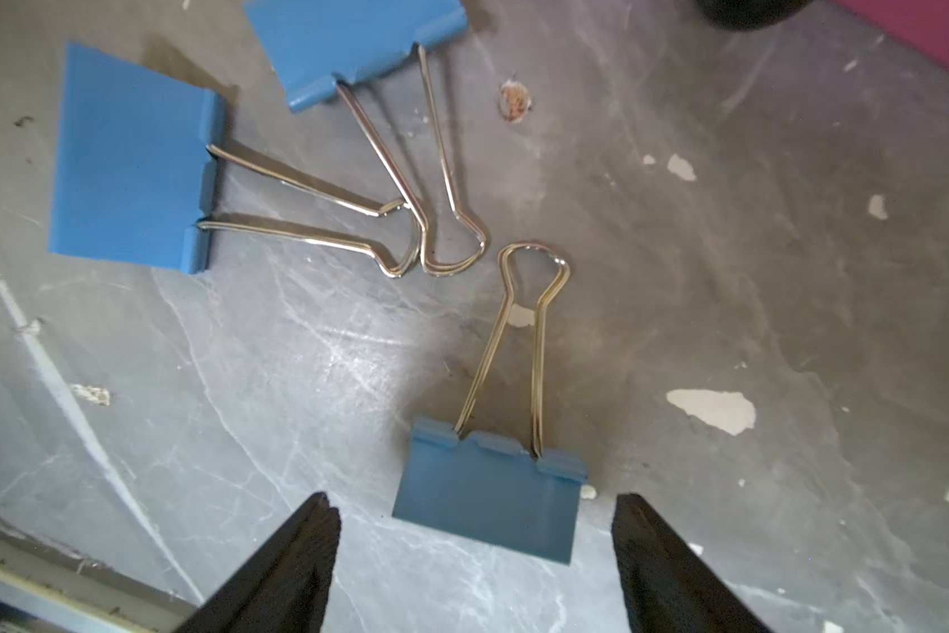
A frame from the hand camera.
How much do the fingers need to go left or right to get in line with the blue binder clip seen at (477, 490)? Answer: right: 0.002 m
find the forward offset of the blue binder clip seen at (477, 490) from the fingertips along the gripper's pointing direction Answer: 0.011 m
